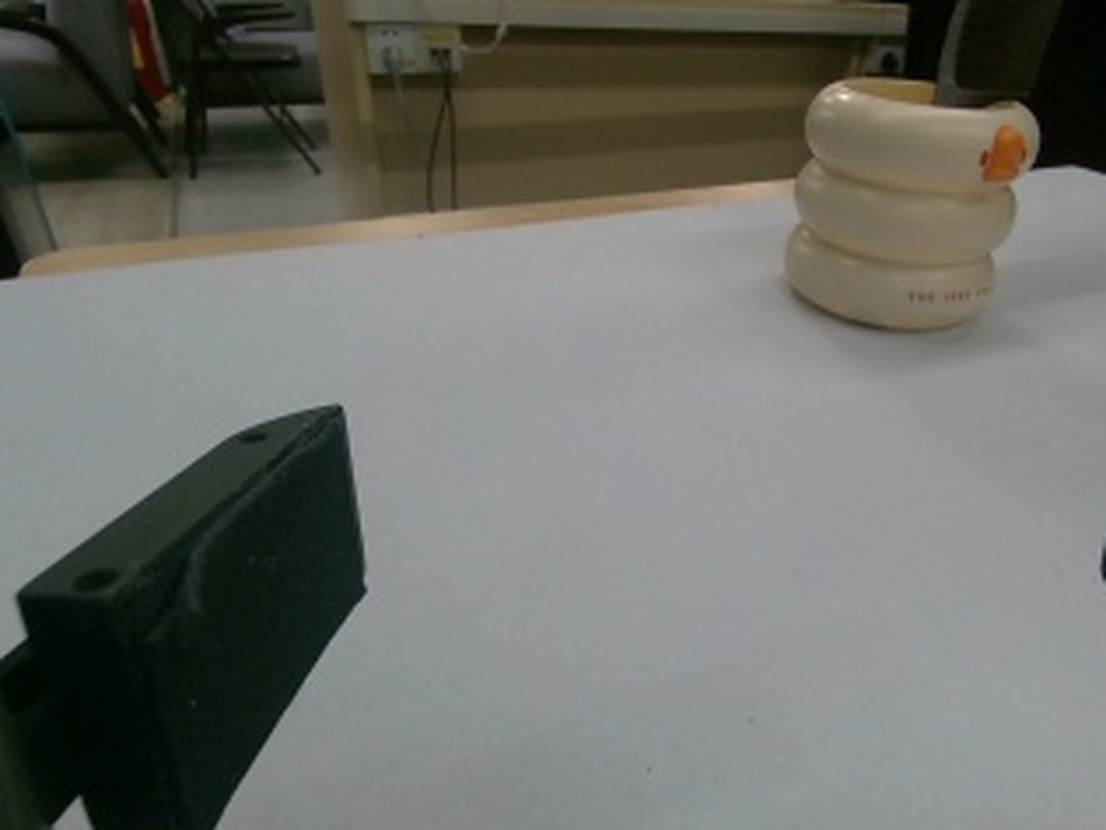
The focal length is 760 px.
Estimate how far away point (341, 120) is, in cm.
166.9
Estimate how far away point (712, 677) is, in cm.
18.3
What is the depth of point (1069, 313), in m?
0.392
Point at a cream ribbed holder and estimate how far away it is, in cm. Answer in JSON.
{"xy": [904, 201], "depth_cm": 32.6}
